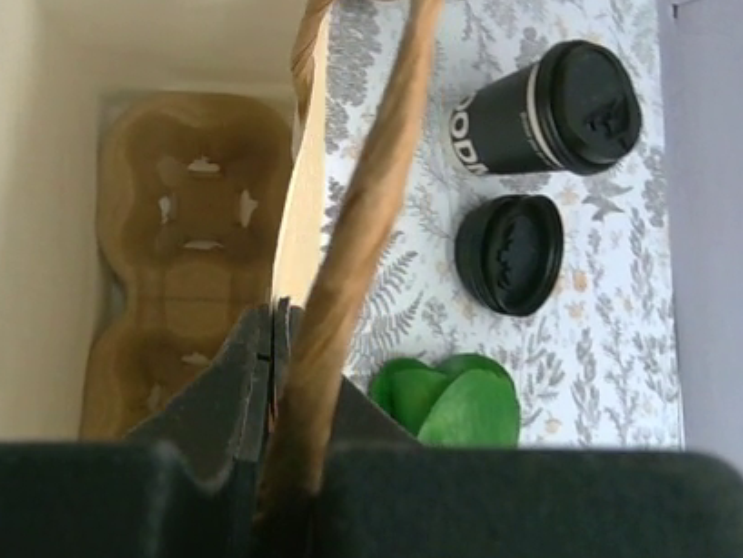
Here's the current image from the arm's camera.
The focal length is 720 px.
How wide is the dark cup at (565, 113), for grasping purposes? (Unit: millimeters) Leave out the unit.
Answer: 79
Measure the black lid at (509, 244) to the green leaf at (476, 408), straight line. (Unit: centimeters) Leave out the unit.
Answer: 14.1
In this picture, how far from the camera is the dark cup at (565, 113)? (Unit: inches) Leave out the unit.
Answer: 17.5
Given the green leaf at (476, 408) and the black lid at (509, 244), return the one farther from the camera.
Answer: black lid
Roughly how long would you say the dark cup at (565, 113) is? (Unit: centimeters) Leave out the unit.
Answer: 12.1
